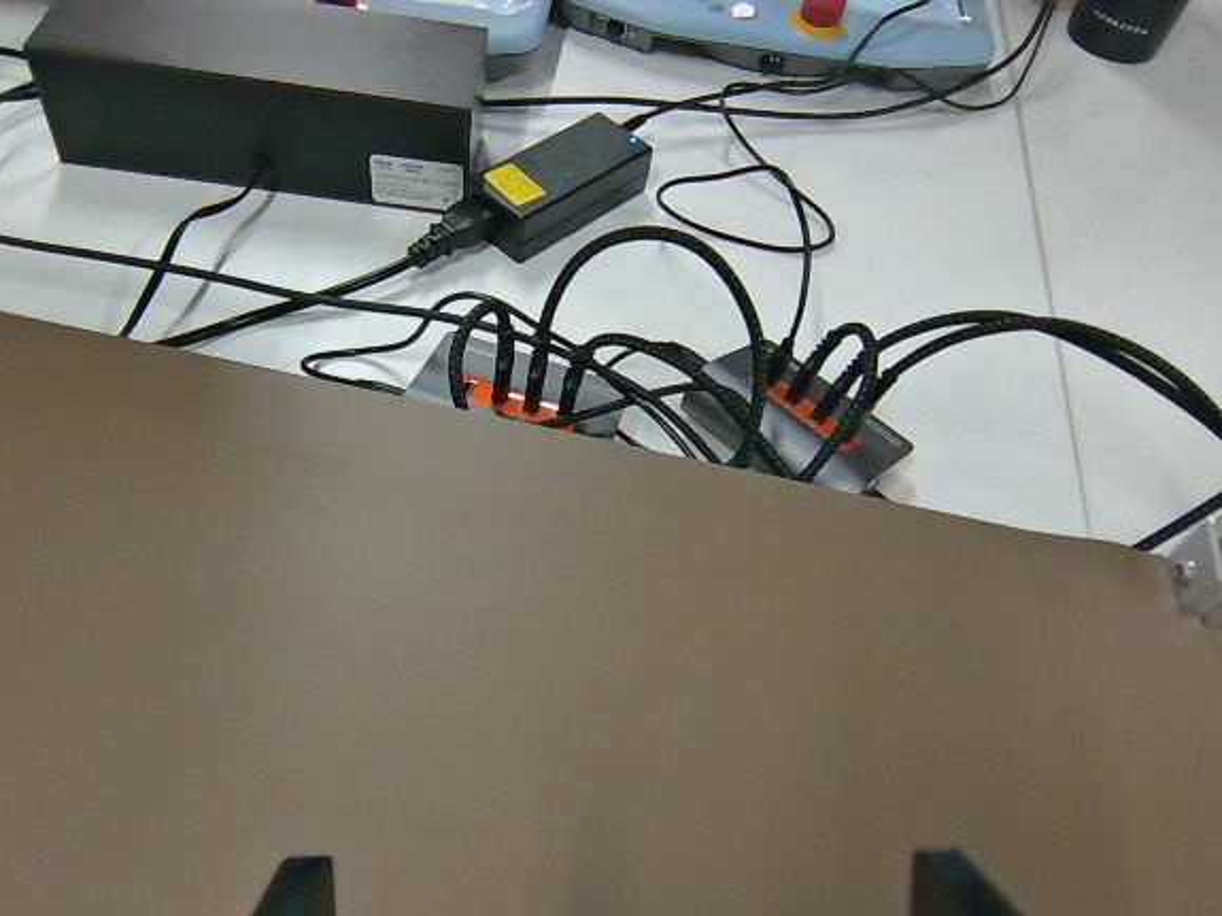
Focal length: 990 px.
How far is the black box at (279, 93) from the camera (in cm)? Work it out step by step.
Actual size ≈ 21.6 cm
Edges: (30, 61), (477, 120)
Size in the image = √((477 - 30)² + (120 - 61)²) = 451 px
Depth = focal length · actual size / size in the image = 990 · 21.6 / 451 = 47.4 cm
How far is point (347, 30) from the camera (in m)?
0.509
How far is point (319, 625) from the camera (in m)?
0.315
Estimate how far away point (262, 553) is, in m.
0.329
